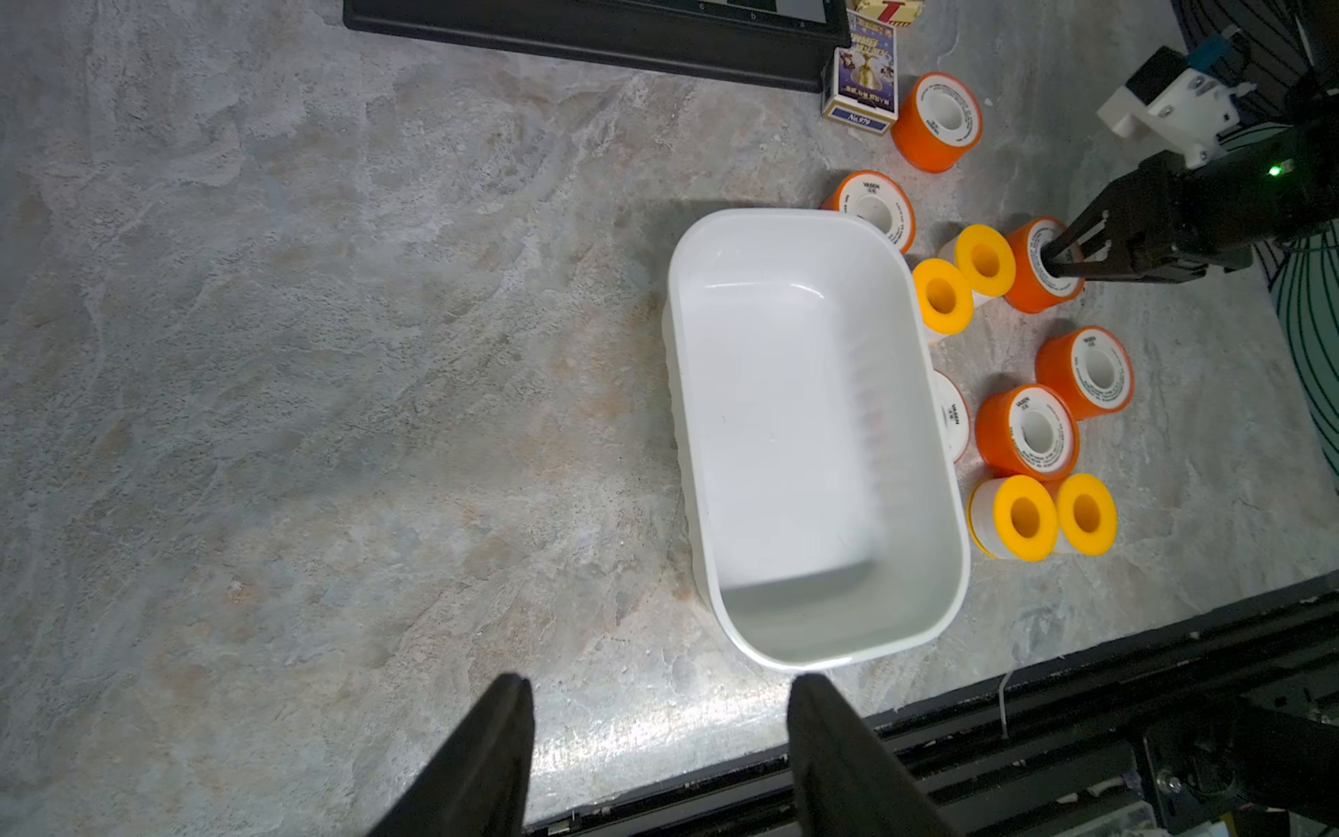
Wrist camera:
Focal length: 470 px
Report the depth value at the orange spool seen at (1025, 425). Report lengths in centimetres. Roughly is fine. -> Roughly 37 centimeters from the viewpoint.
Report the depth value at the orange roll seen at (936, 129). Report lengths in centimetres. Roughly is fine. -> Roughly 38 centimeters from the viewpoint.
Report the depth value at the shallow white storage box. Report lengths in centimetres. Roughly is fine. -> Roughly 33 centimeters from the viewpoint.
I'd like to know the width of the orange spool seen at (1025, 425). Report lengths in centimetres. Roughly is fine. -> I'd say 8 centimeters.
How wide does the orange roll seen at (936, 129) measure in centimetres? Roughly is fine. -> Maybe 7 centimeters.
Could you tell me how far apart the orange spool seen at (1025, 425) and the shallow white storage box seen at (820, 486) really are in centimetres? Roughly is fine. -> My estimate is 19 centimeters.
